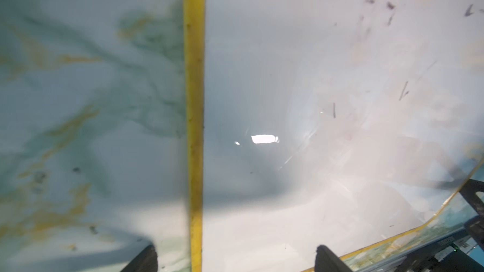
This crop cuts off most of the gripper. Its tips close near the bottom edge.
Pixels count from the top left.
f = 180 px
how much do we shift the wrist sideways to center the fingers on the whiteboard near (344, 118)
0.058 metres right
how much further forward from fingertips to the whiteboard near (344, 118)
0.031 metres
